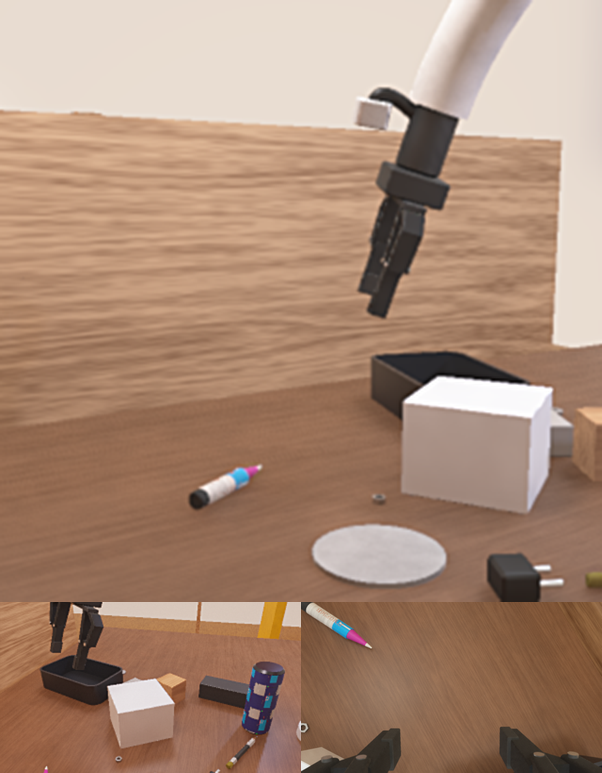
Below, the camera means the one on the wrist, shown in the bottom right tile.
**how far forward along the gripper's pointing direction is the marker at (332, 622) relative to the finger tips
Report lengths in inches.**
5.5 in

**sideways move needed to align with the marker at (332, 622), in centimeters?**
left by 13.6 cm

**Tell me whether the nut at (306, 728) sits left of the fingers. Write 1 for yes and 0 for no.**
1

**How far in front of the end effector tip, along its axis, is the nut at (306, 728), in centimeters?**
11.2 cm

